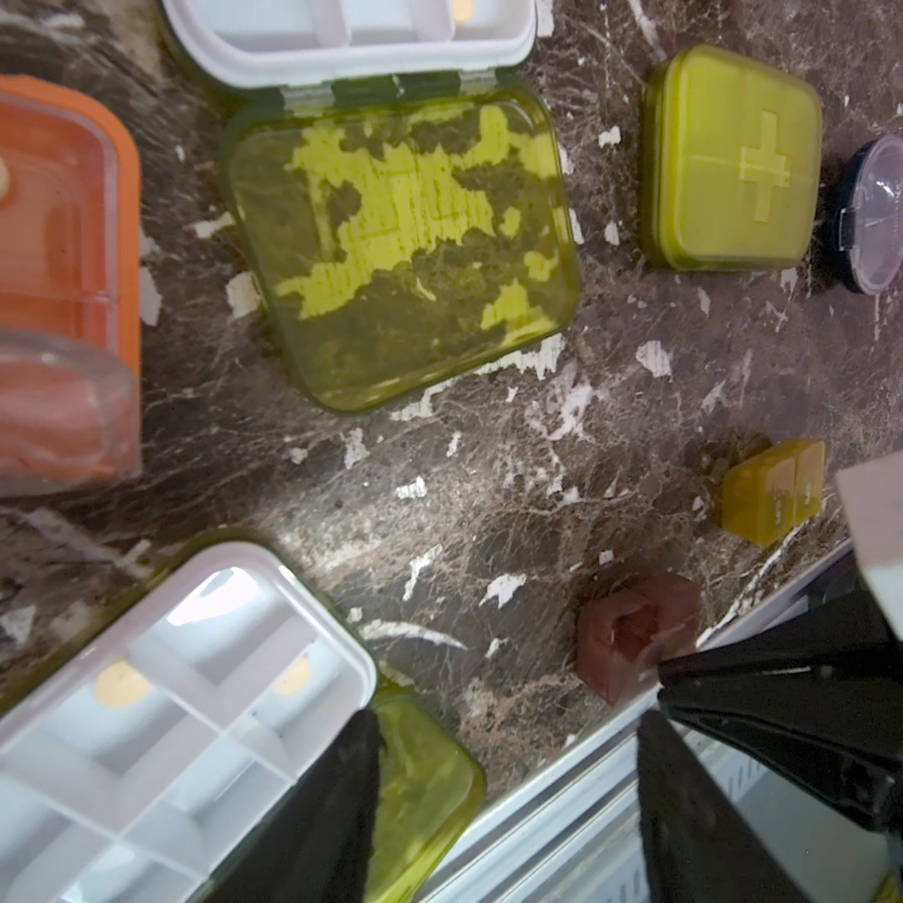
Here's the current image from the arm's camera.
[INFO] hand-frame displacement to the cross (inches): 4 right, 4 up and 6 forward
